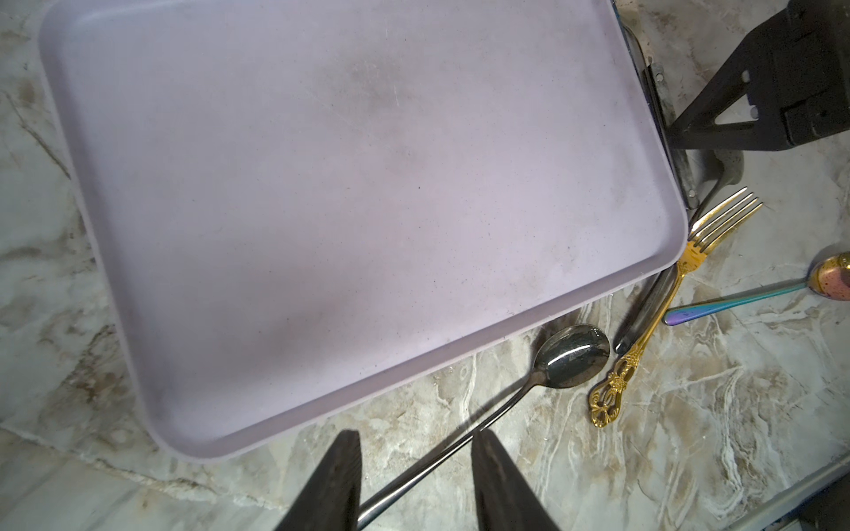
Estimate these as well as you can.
- Estimate the sideways and vertical offset of the tray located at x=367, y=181 from the gripper's line of sight.
A. left by 35 mm, up by 49 mm B. left by 35 mm, down by 49 mm C. right by 35 mm, down by 49 mm D. right by 35 mm, up by 49 mm
- A
- How much farther forward along the approach axis is the likeliest spoon located at x=571, y=358 than the fingertips?
A. 89 mm B. 255 mm C. 151 mm D. 53 mm
- A
- distance left right from fingers to the likeliest spoon located at x=571, y=358?
A. right by 99 mm B. left by 99 mm
- A
- How far ahead along the tool axis is the tray from the TCP?
A. 299 mm B. 138 mm
- B
